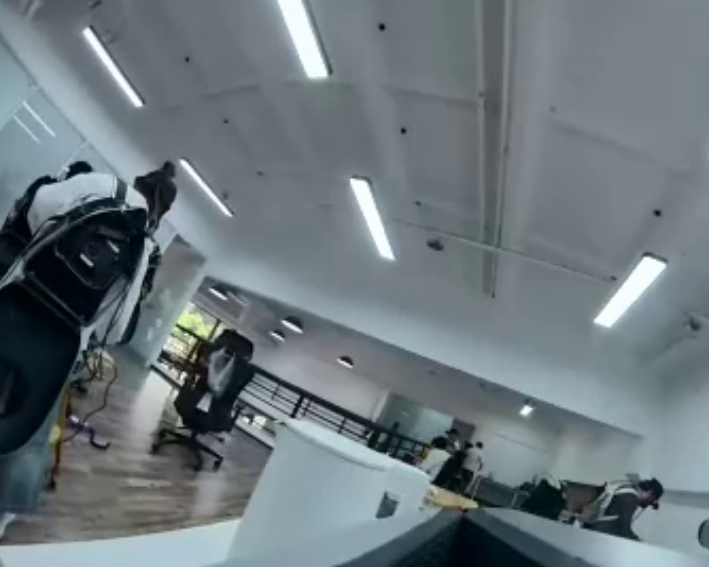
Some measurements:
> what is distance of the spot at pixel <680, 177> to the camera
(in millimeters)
1482mm
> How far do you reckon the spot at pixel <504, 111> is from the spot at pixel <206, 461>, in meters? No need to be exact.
3.60m
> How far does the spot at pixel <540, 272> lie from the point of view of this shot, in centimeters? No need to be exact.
325cm
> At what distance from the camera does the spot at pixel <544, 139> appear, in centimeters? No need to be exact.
207cm
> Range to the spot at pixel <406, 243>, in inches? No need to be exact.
176in
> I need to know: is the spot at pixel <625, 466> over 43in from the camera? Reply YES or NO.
YES
